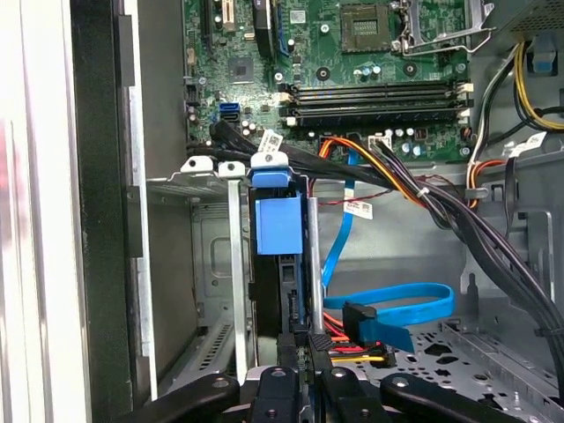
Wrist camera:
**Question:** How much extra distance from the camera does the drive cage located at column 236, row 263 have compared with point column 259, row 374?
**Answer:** approx. 5.2 centimeters

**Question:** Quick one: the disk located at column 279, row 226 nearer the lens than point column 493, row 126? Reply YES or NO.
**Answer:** YES

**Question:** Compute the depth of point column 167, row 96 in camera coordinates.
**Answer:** approx. 25.7 centimeters

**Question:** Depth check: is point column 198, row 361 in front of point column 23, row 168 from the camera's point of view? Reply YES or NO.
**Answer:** YES

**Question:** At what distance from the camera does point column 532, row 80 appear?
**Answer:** approx. 30.9 centimeters

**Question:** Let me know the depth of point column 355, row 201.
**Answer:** approx. 26.0 centimeters

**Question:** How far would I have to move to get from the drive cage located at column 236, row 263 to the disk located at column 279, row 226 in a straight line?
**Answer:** approx. 2.8 centimeters

